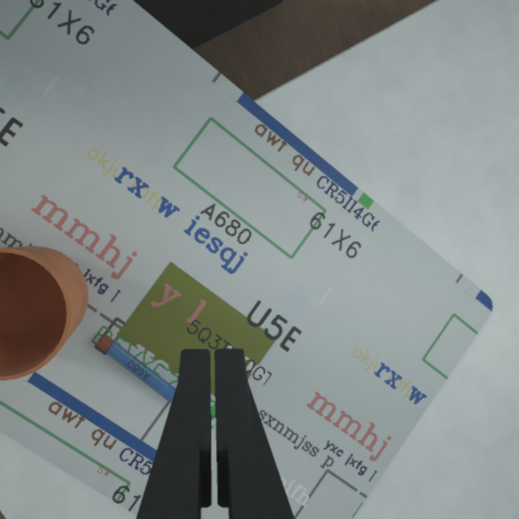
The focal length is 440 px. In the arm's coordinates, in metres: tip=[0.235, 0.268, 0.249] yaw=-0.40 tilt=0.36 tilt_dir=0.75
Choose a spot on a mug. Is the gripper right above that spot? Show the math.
Mug: at (4, 306)
Where the gripper would land: (158, 271)
Gap right in the image ≈ -0.136 m
Gap up in the image ≈ -0.027 m
Image right, in the arm's axes = (cos(yaw), sin(yaw)) = (cos(-0.40), sin(-0.40)) = (0.921, -0.389)
Image up, in the arm's axes = (-sin(yaw), cos(yaw)) = (0.389, 0.921)
Move = gap right × image right + gap up × image up = -0.136 × (0.921, -0.389) + (-0.027) × (0.389, 0.921) = (-0.136, 0.028) m
New position = tip + move = (0.235, 0.268) + (-0.136, 0.028) = (0.099, 0.296) m
Distance to move = √((-0.136)² + 0.028²) = 0.139 m
Lined up (within 0.02 m)? 0.139 ≥ 0.02, so no
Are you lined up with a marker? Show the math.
Marker: at (135, 367)
Where the gripper would land: (158, 271)
Gap right in the image ≈ -0.022 m
Gap up in the image ≈ -0.086 m
Image right, in the arm's axes = (cos(yaw), sin(yaw)) = (cos(-0.40), sin(-0.40)) = (0.921, -0.389)
Image up, in the arm's axes = (-sin(yaw), cos(yaw)) = (0.389, 0.921)
Move = gap right × image right + gap up × image up = -0.022 × (0.921, -0.389) + (-0.086) × (0.389, 0.921) = (-0.054, -0.071) m
New position = tip + move = (0.235, 0.268) + (-0.054, -0.071) = (0.181, 0.197) m
Distance to move = √((-0.054)² + (-0.071)²) = 0.089 m
Lined up (within 0.02 m)? 0.089 ≥ 0.02, so no
